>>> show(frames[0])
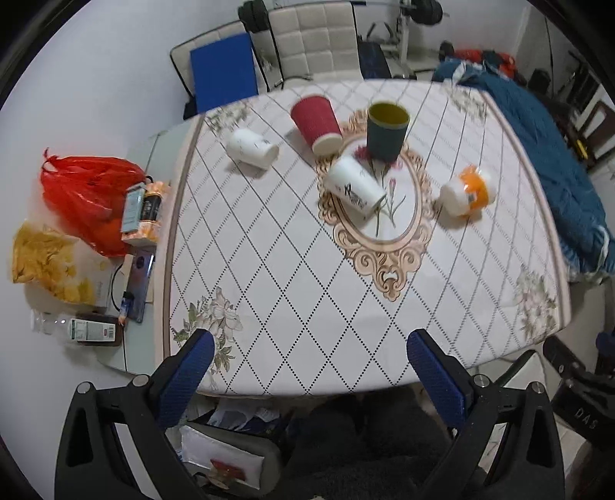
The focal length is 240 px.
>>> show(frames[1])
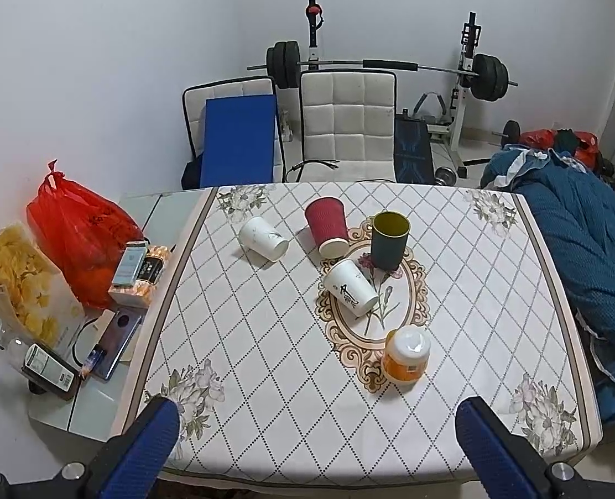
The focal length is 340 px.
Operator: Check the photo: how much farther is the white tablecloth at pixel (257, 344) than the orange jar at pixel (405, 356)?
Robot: Around 12.4 centimeters
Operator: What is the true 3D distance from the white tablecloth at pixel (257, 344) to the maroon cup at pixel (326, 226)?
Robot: Around 27.4 centimeters
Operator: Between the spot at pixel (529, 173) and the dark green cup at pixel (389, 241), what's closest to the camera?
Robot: The dark green cup at pixel (389, 241)
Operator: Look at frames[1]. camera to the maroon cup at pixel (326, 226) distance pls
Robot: Around 69.1 centimeters
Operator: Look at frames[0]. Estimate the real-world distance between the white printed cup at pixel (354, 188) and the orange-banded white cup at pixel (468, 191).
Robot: Around 19.4 centimeters
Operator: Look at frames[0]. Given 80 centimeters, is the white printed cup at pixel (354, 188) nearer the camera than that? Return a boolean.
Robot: True
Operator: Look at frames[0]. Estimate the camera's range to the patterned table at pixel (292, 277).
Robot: Around 38.5 centimeters
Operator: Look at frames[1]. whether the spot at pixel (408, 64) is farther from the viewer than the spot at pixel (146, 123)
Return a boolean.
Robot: True
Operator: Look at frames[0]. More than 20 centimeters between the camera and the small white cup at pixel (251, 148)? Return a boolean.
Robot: True
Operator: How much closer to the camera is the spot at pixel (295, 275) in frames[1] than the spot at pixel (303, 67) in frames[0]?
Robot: 21.0 centimeters
